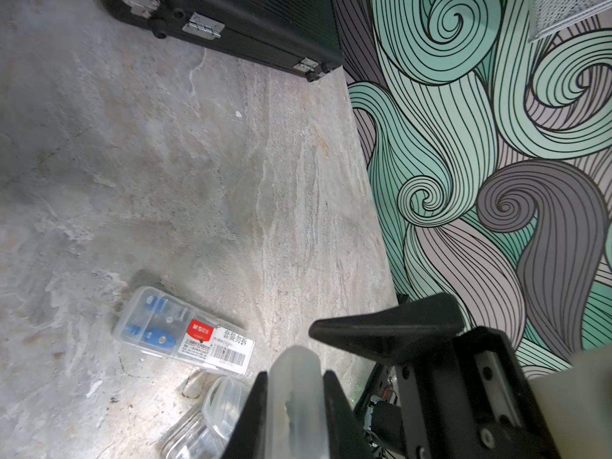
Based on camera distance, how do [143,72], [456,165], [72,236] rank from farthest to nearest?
[456,165]
[143,72]
[72,236]

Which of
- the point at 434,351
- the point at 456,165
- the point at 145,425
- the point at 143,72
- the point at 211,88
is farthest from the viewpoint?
the point at 456,165

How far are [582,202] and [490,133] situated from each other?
0.183 metres

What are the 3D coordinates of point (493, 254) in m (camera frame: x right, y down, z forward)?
(0.395, 0.050, 0.558)

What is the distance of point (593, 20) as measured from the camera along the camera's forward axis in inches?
15.35

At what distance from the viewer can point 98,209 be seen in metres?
0.189

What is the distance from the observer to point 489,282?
0.583 meters

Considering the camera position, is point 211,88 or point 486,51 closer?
point 211,88

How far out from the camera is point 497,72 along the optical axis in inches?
18.09

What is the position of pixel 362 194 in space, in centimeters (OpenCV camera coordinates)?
(11.6, -6.8, 54.3)

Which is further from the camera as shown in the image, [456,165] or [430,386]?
[456,165]

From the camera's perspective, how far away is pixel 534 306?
0.552m

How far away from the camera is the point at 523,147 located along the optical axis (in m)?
0.478

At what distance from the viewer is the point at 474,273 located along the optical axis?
0.593 m

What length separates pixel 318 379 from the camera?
88mm

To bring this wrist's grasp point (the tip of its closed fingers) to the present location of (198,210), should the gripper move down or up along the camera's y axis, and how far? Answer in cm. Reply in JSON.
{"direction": "up", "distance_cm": 6.9}

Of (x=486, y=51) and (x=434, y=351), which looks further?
(x=486, y=51)

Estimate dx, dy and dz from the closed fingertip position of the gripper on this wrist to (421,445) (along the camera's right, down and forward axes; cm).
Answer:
(6.9, 6.2, 5.1)

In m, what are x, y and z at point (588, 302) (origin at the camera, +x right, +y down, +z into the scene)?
(0.529, 0.128, 0.502)

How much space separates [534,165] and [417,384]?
1.652 ft

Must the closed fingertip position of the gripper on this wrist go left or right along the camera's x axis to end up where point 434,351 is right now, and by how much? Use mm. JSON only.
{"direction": "right", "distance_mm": 79}

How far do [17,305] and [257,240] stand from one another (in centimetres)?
20.0

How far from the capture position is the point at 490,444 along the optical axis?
0.119 meters

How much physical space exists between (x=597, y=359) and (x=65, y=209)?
0.935ft

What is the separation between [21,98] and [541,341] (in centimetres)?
85.6

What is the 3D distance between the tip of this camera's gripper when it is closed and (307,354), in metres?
0.010

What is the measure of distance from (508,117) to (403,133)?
17.7 centimetres
